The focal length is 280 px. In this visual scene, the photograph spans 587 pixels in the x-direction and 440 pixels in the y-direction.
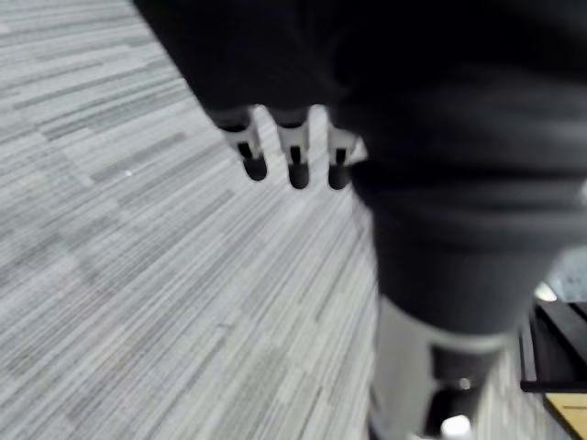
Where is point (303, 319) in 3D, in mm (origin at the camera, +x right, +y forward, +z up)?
(5, 684, -224)

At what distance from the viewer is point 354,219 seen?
934 millimetres

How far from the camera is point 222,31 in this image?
0.212 feet

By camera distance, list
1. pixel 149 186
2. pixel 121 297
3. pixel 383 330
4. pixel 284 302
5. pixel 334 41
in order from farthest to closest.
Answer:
pixel 284 302
pixel 149 186
pixel 121 297
pixel 383 330
pixel 334 41

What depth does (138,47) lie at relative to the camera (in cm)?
71.1

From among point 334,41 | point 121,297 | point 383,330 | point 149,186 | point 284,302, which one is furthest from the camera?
point 284,302

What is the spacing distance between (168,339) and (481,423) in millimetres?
1093

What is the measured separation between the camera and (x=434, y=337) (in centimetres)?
8.2

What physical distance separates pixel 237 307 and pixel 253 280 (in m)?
0.074

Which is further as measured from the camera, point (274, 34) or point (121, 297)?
point (121, 297)

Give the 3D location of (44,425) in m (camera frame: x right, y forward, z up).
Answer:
(-0.362, 0.383, -0.278)

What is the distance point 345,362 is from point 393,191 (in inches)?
28.85

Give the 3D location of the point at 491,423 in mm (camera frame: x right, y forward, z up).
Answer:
(682, 992, -702)

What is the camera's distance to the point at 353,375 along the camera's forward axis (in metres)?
0.708

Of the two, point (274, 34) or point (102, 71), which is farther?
point (102, 71)

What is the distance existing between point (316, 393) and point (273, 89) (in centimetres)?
69.8

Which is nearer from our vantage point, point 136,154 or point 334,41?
point 334,41

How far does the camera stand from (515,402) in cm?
112.5

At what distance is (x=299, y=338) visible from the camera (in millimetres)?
659

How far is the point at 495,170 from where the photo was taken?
6.1cm

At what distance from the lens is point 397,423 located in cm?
11.4

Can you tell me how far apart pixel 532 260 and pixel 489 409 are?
1320mm

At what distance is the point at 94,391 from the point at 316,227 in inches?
23.41
